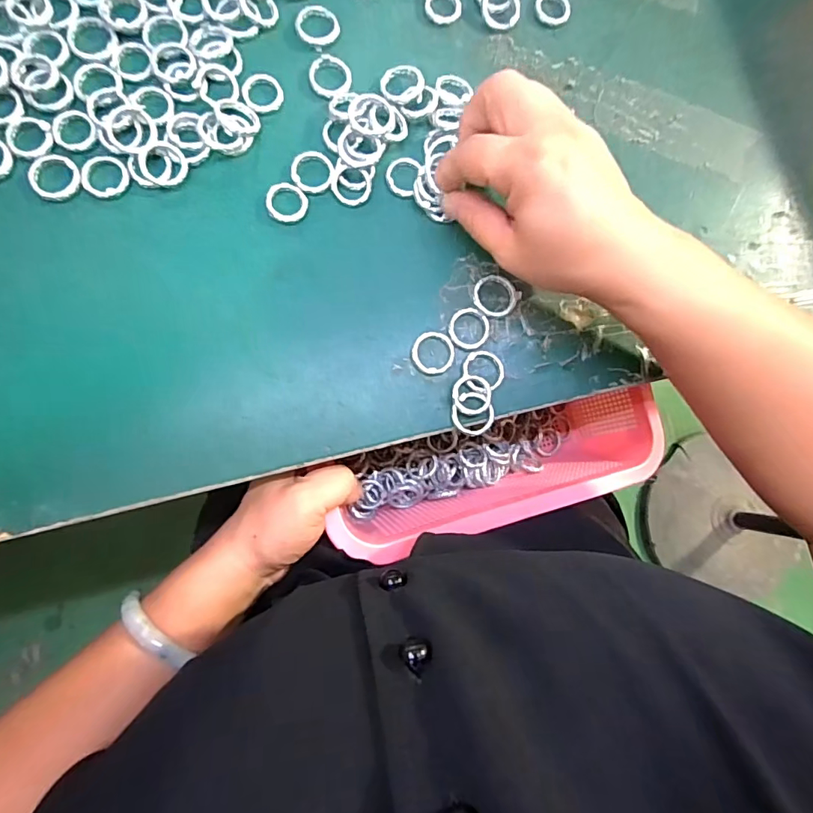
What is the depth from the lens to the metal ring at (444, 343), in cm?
27.3
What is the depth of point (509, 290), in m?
0.278
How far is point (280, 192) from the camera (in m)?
0.268
